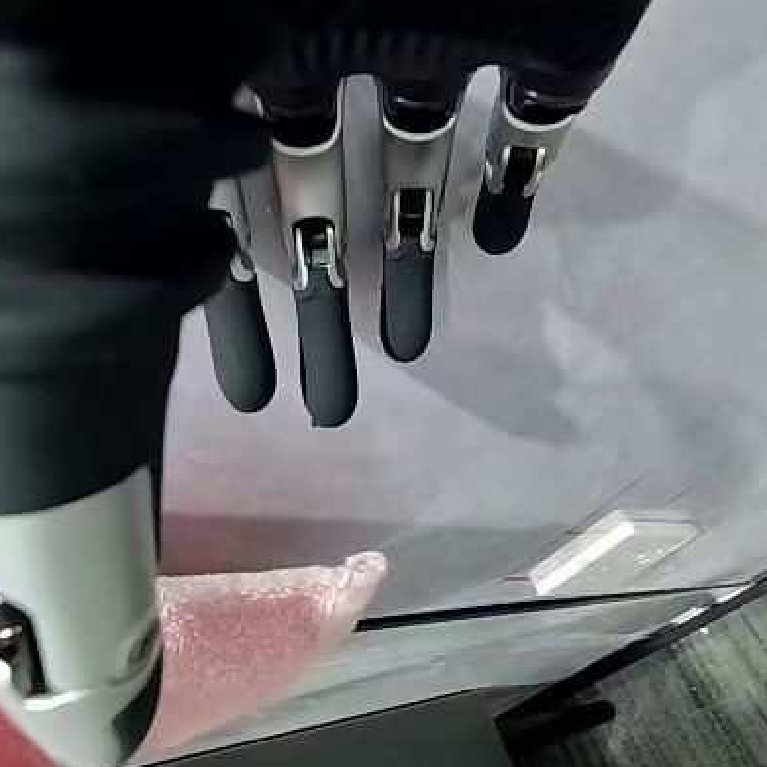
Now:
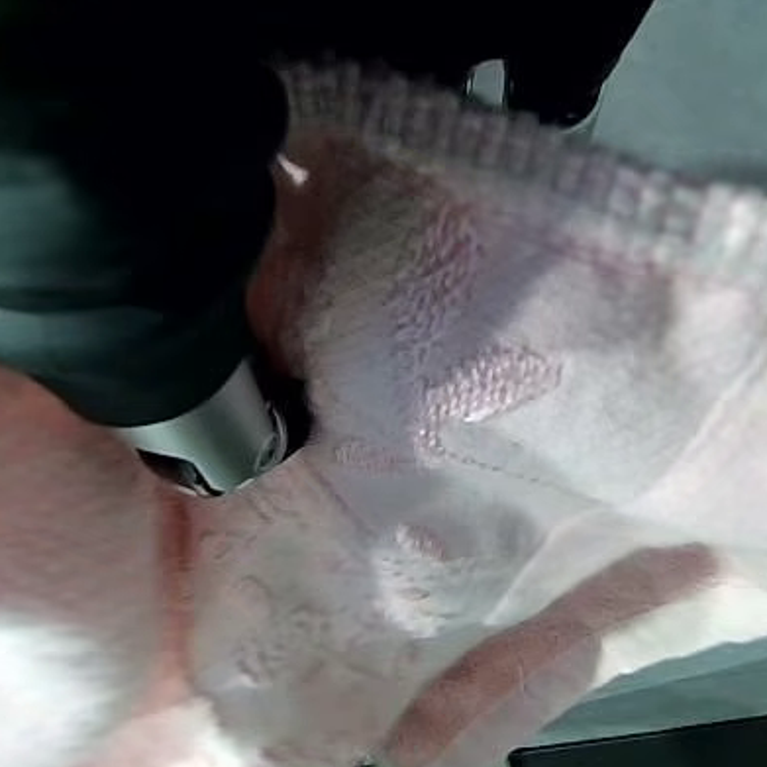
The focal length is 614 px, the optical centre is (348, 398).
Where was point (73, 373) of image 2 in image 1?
on the gripper
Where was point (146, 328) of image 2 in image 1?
on the gripper
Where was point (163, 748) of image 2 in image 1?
out of view
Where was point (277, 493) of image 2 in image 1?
out of view
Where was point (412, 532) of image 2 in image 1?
out of view
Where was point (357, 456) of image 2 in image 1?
out of view
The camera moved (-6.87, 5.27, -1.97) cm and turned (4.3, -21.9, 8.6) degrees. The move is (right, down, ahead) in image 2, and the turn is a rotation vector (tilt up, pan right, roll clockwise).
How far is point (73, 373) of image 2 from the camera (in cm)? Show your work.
Match in image 1: it moves with the camera, so can't triangulate
Depth by eye ≈ 7.2 cm
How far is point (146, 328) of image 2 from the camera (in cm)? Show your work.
Match in image 1: it moves with the camera, so can't triangulate
Depth by eye ≈ 6.6 cm
